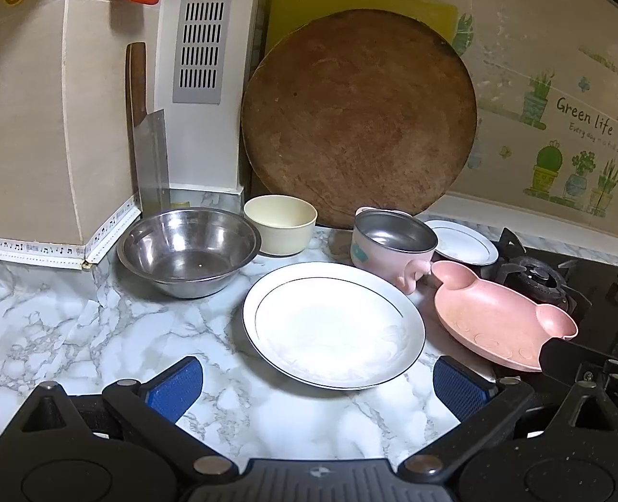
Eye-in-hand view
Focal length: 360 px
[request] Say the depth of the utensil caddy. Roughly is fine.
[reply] not in the image
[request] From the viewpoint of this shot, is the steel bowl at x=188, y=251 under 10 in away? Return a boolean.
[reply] false
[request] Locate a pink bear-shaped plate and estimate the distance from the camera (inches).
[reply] x=501, y=318, 18 in
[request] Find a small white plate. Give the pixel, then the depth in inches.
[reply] x=465, y=242, 25 in
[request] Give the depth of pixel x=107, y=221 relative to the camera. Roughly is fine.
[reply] about 17 in
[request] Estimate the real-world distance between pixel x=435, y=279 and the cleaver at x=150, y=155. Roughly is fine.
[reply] about 18 in
